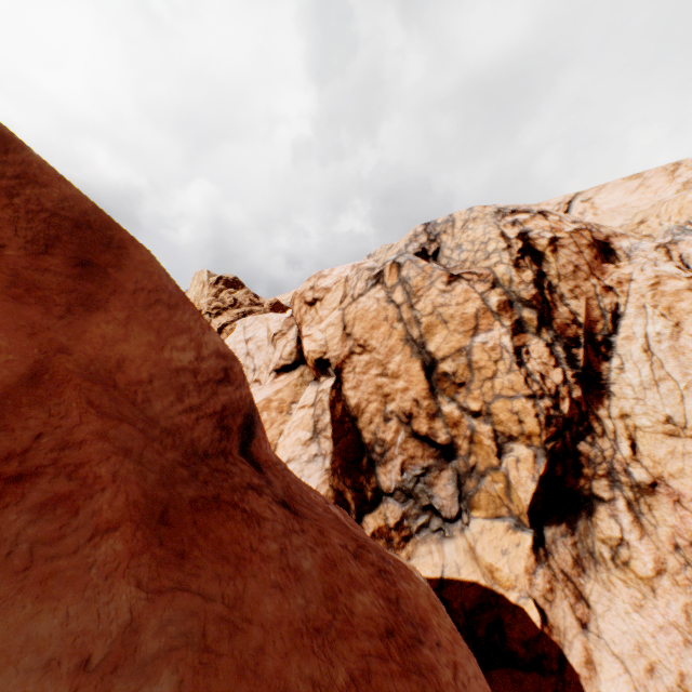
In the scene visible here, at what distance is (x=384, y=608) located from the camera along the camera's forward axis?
2.81m

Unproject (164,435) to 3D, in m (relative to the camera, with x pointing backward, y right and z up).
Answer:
(-2.18, -1.14, -0.56)

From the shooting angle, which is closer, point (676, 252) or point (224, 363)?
point (224, 363)

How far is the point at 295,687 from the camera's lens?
1.75 m

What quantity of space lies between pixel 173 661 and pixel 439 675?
2.18m

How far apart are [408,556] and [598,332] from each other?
1484 centimetres

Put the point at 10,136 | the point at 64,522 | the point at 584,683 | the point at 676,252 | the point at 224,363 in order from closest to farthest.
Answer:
1. the point at 64,522
2. the point at 10,136
3. the point at 224,363
4. the point at 584,683
5. the point at 676,252

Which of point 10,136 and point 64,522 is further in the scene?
point 10,136

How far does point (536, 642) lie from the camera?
11.9 meters

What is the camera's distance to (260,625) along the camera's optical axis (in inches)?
72.8

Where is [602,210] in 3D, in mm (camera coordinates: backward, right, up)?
(-50094, 37179, 19646)

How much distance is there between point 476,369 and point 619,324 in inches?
318

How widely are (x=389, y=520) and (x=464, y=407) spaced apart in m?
6.95

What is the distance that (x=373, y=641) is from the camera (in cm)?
240

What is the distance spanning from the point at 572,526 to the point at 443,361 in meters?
9.03

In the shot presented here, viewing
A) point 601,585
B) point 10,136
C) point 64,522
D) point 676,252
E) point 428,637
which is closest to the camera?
point 64,522

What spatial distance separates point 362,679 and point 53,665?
1684 millimetres

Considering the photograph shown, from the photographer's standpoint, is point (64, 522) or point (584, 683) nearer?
point (64, 522)

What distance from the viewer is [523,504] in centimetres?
1520

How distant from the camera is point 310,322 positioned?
24.6 metres

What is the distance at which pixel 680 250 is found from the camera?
2048 cm

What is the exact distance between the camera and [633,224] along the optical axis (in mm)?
24531

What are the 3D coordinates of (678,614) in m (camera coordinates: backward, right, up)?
(-12.11, 11.64, -9.40)
